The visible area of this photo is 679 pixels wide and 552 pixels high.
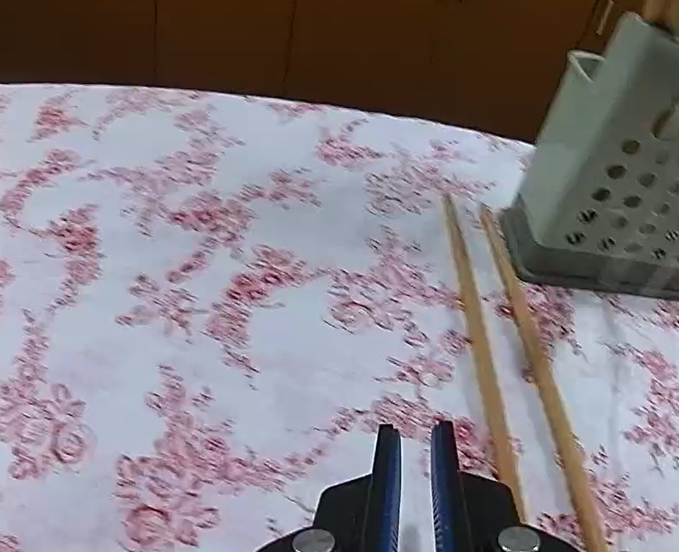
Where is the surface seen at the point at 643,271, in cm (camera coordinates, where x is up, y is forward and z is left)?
(0.4, 25.1, -16.4)

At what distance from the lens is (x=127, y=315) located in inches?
8.29

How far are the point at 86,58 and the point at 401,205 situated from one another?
4.794ft

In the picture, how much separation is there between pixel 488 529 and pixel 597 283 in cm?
21.4

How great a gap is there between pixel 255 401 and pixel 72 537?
86mm

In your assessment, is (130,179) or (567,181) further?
(130,179)

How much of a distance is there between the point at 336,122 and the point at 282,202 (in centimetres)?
8.7

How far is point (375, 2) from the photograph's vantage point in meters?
1.213

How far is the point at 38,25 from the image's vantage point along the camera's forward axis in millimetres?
1250

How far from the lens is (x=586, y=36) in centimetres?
119.8

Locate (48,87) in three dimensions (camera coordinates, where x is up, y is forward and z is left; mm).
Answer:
(143, 336, 224)

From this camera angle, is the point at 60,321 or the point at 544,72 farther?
the point at 544,72

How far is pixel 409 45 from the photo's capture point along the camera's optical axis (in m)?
1.293

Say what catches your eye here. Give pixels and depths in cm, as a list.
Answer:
- pale green perforated utensil holder [664, 179]: 20.4 cm
- floral tablecloth [77, 282]: 21.9 cm

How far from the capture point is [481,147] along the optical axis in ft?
1.112

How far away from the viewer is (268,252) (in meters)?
0.246

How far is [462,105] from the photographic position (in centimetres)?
140.8

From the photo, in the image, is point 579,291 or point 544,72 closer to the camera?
point 579,291
